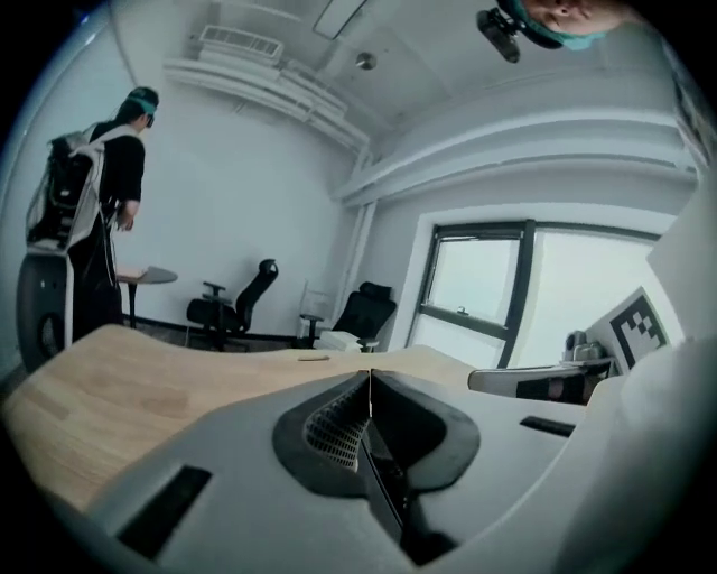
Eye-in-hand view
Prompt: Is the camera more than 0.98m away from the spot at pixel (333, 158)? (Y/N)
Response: Y

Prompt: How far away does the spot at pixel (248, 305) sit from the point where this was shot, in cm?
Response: 138.4cm

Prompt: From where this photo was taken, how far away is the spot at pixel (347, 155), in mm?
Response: 2183mm

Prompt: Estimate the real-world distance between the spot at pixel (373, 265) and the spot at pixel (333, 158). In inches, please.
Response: 65.8in

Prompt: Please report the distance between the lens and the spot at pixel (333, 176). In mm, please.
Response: 2128mm

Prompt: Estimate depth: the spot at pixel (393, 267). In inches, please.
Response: 70.5in

